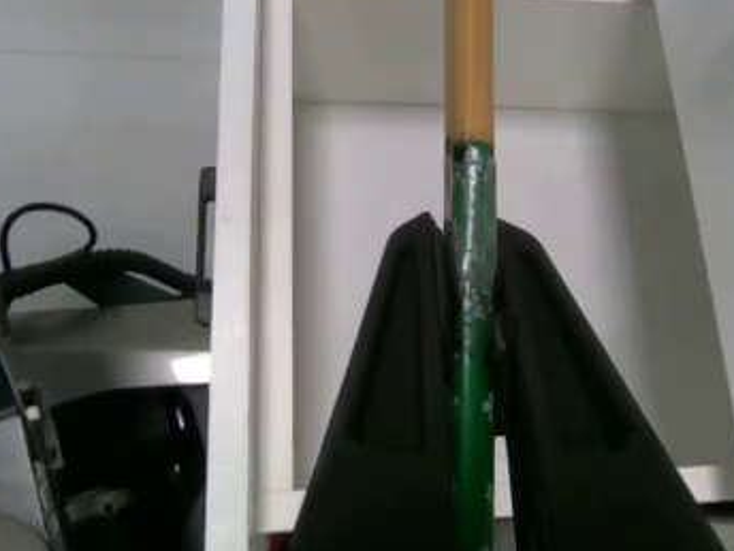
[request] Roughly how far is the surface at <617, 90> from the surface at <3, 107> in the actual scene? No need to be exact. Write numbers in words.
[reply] Seventy-nine centimetres
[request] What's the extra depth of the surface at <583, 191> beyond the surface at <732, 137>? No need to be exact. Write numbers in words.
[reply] Nineteen centimetres
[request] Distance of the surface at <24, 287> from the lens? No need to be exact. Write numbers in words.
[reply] Sixty-four centimetres
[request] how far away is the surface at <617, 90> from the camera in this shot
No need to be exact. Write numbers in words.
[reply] Fifty centimetres
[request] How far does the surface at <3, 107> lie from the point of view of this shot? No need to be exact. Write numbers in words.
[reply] Ninety-three centimetres
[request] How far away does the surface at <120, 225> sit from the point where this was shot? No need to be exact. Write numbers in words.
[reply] Eighty-eight centimetres
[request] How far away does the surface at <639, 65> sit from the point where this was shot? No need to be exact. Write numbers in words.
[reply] Forty-seven centimetres
